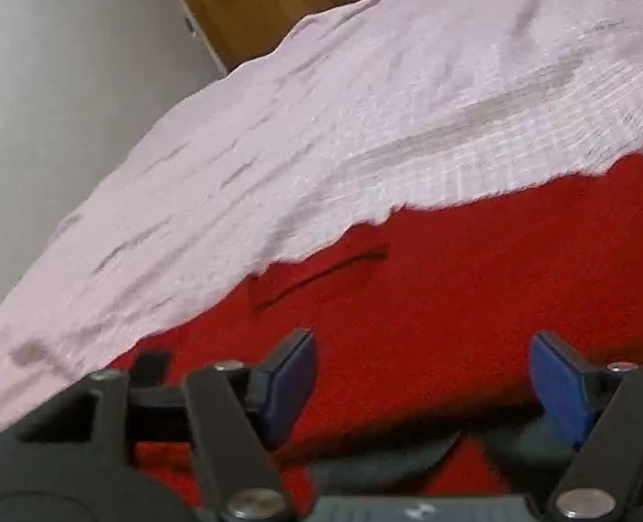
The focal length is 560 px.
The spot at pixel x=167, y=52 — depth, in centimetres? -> 333.2 centimetres
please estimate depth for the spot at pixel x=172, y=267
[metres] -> 0.642 metres
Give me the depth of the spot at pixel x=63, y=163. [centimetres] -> 248.1 centimetres
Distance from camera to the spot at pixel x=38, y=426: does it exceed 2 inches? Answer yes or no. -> Yes
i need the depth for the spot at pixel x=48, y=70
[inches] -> 97.9 inches
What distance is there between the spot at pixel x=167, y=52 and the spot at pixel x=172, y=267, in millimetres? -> 3106 millimetres
